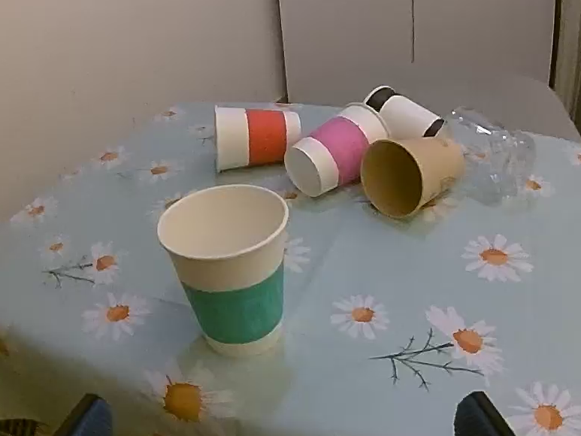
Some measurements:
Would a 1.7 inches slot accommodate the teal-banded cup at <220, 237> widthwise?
No.
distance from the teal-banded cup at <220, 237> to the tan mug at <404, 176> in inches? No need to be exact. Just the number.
8
